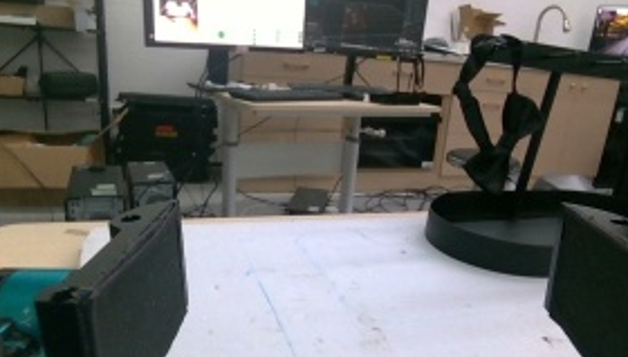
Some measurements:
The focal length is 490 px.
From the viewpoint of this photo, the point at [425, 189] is 10 ft away.
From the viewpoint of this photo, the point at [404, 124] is 10 ft away.
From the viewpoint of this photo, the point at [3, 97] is 9 ft away.
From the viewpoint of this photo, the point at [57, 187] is 7 ft away.
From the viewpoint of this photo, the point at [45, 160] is 7 ft away.
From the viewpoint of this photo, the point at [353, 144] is 7 ft away.
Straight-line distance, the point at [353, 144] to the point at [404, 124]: 3 ft.
